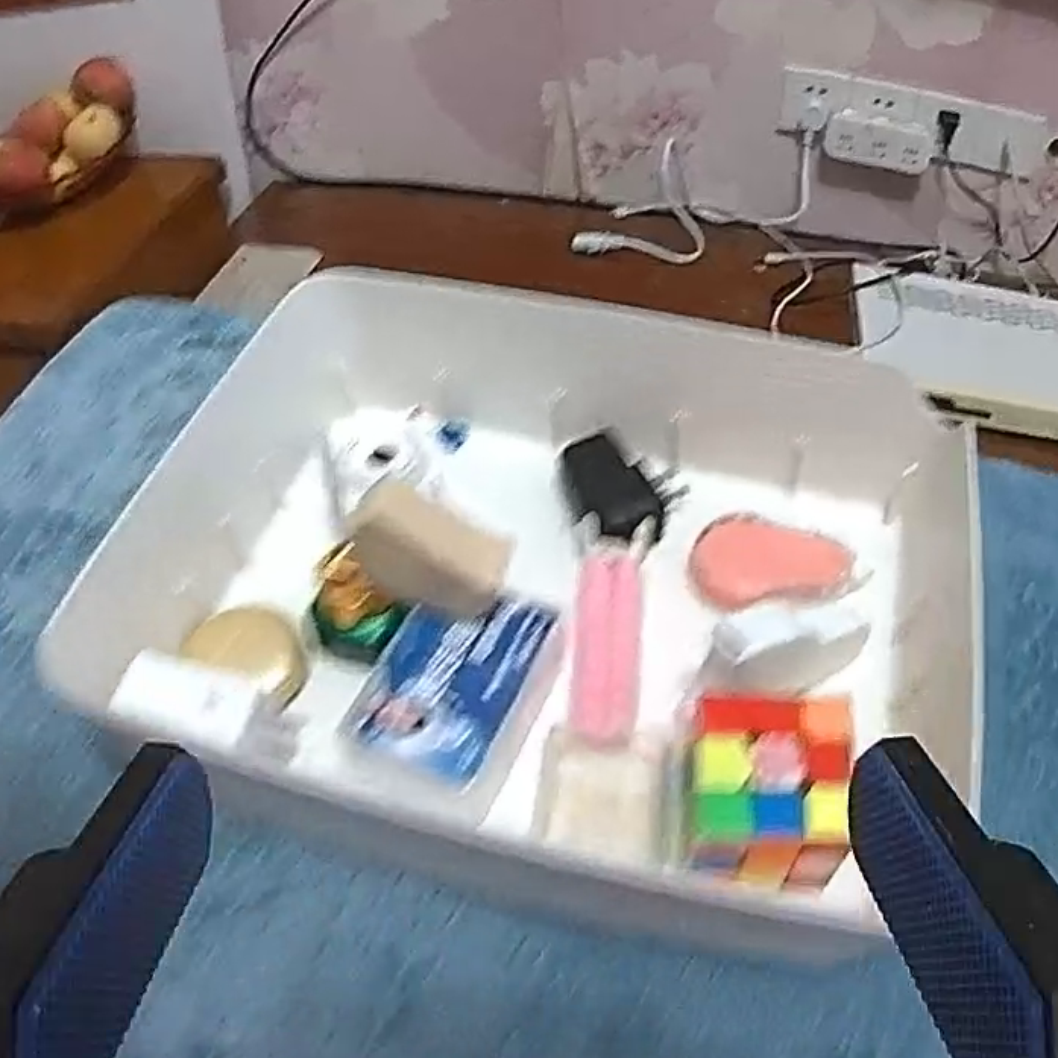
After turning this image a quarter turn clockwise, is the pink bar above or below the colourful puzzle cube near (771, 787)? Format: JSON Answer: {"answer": "above"}
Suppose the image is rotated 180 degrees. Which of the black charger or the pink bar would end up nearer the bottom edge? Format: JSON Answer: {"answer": "the black charger"}
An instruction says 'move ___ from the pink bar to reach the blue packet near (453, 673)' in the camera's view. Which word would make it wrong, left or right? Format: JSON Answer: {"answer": "right"}
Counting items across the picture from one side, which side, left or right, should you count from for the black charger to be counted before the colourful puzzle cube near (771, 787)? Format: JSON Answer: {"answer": "left"}
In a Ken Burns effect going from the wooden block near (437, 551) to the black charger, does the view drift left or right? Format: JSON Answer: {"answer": "right"}
